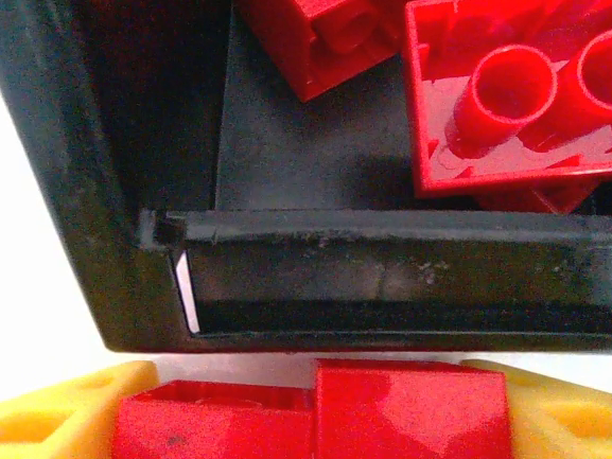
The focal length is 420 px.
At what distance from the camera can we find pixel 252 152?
0.11 m

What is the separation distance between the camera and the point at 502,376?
7.1 cm

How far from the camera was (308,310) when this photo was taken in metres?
0.07

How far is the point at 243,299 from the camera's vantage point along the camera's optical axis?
0.06m

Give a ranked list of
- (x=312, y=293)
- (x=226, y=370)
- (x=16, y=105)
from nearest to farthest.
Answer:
(x=16, y=105)
(x=312, y=293)
(x=226, y=370)

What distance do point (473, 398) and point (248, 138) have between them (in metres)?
0.08

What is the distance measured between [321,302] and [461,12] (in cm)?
5.5

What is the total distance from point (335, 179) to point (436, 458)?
0.215 ft

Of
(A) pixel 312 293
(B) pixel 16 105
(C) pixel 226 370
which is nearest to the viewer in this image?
(B) pixel 16 105

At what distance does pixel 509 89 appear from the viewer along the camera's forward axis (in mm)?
75

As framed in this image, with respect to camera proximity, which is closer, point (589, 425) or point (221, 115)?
point (589, 425)

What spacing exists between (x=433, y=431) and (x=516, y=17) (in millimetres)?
72

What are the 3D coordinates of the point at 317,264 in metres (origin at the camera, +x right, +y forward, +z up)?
(0.002, 0.061, -0.005)

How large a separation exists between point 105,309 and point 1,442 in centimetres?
2.9

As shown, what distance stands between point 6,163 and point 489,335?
121 mm

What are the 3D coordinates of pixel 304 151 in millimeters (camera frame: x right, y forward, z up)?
(0, 108, 20)

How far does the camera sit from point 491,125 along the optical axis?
0.07 meters

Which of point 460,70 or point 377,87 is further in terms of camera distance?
point 377,87

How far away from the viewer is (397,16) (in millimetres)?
96

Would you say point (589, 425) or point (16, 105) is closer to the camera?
point (16, 105)

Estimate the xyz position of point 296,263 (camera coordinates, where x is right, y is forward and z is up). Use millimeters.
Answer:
(-1, 61, -5)

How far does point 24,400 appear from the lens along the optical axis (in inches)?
2.82

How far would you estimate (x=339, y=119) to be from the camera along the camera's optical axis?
0.363ft
